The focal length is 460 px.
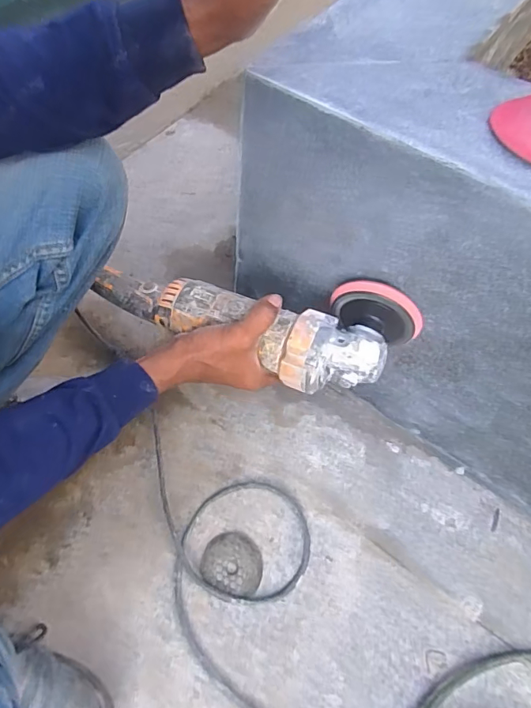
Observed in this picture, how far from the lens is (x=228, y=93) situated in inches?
39.65

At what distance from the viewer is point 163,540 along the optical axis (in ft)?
1.897

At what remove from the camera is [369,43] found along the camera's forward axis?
422mm

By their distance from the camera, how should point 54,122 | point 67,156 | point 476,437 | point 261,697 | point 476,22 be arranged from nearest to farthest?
point 54,122, point 67,156, point 476,22, point 261,697, point 476,437

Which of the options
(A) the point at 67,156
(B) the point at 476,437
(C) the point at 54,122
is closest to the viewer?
(C) the point at 54,122

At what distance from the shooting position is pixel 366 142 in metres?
0.371

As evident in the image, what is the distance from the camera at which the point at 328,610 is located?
22.26 inches

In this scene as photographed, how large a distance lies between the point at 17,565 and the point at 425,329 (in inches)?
21.20

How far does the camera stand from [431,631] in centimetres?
56.4

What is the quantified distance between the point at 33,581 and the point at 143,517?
5.46 inches

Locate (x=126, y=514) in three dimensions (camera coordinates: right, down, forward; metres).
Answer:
(-0.177, 0.198, 0.592)

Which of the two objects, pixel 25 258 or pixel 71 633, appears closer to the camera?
pixel 25 258

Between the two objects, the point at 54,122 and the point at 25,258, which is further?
the point at 25,258

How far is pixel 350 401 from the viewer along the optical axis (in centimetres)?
68.8

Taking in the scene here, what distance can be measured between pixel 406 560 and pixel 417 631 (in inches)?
2.79

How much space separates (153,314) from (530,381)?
0.381 m

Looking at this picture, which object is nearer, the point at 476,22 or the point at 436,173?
the point at 436,173

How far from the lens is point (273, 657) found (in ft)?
1.776

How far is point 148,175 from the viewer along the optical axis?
862 millimetres

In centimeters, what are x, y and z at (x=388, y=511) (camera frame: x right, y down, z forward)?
(15.3, 19.6, 62.3)

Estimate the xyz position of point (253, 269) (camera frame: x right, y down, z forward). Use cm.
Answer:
(-1.8, -11.2, 60.0)

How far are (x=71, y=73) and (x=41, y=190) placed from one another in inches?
3.51

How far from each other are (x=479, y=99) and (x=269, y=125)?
0.588ft
